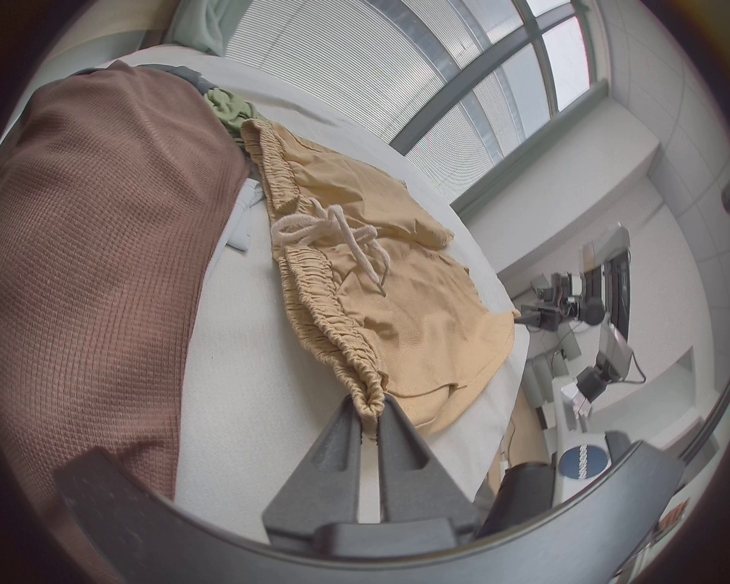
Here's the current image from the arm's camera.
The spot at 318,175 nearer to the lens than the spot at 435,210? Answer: Yes
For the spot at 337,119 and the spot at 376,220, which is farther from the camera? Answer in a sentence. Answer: When the spot at 337,119 and the spot at 376,220 are compared by camera distance, the farther is the spot at 337,119.
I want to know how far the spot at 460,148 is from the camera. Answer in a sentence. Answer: The distance from the camera to the spot at 460,148 is 130.8 centimeters.
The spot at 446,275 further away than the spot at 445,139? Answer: No
